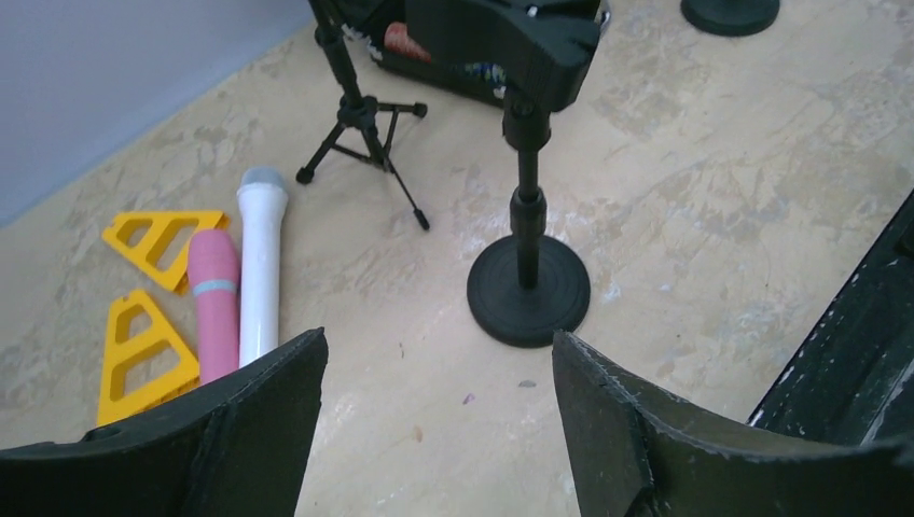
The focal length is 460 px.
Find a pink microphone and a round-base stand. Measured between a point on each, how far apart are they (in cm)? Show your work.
Pink microphone: at (213, 264), depth ≈ 43.0 cm
Round-base stand: at (518, 312), depth ≈ 39.9 cm
Offset in the image plane ≈ 28.4 cm
Depth offset = 43.0 - 39.9 = 3.1 cm
Distance = √(offset in the image plane² + depth offset²) = √(28.4² + 3.1²) = 28.6 cm
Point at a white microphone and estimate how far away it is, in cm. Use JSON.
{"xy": [261, 191], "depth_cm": 45.8}
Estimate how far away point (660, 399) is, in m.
0.09
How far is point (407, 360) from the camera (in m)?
0.41
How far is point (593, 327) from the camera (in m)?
0.40
